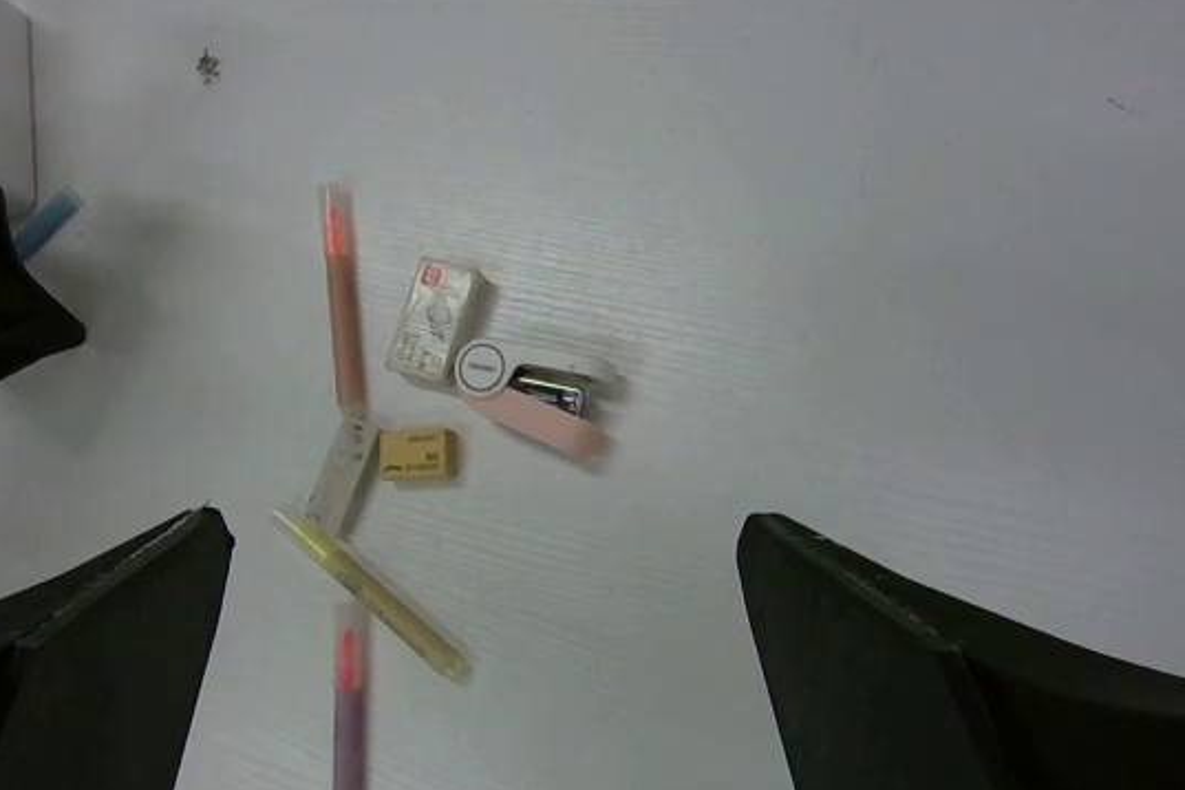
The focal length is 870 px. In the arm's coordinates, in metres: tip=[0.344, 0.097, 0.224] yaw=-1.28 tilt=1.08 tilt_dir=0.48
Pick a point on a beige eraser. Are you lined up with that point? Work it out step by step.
Beige eraser: at (409, 453)
Going straight down, the gripper lands at: (671, 557)
Gap right in the image ~ -0.111 m
Gap up in the image ~ 0.047 m
Image right, in the arm's axes = (cos(yaw), sin(yaw)) = (cos(-1.28), sin(-1.28)) = (0.287, -0.958)
Image up, in the arm's axes = (-sin(yaw), cos(yaw)) = (0.958, 0.287)
Move = gap right * image right + gap up * image up = -0.111 * (0.287, -0.958) + 0.047 * (0.958, 0.287) = (0.013, 0.120) m
New position = tip + move = (0.344, 0.097) + (0.013, 0.120) = (0.357, 0.217) m
Length of the move = sqrt(0.013**2 + 0.120**2) = 0.121 m
Lined up (within 0.02 m)? 0.121 >= 0.02, so no
